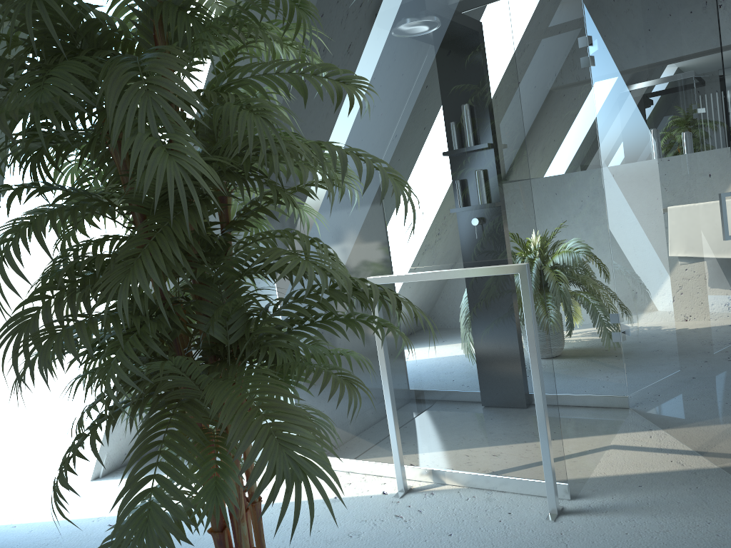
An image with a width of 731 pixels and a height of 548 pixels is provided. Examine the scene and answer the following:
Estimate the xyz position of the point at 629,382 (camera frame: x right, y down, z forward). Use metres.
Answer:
(1.26, 0.52, 3.02)

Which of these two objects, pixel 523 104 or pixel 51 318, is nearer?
pixel 51 318

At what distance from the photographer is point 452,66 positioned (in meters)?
2.24

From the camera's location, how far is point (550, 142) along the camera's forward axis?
3.08 metres

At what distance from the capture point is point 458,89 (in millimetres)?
2238

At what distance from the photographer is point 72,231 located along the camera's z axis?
148 centimetres

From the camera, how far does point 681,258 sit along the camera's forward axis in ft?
7.76

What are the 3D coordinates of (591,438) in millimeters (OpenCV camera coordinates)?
(985, 718, 2761)

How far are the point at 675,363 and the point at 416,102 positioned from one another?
1.46m

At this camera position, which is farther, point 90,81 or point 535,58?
point 535,58

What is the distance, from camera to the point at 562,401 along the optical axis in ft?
10.6

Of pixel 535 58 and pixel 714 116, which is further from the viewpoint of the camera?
pixel 535 58

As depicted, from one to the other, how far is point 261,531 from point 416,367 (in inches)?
45.8

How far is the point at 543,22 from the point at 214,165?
91.7 inches

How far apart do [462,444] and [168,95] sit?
1.85 m

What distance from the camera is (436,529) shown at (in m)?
2.16

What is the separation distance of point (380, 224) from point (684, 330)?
1235mm

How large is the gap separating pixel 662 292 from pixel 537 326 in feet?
2.29

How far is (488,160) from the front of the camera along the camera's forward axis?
222 cm

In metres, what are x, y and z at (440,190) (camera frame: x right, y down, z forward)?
(0.28, -0.31, 2.33)

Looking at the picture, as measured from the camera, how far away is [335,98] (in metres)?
2.53

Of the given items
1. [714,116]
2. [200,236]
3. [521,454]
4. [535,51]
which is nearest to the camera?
[200,236]

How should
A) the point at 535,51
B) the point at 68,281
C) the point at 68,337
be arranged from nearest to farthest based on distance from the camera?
the point at 68,337, the point at 68,281, the point at 535,51
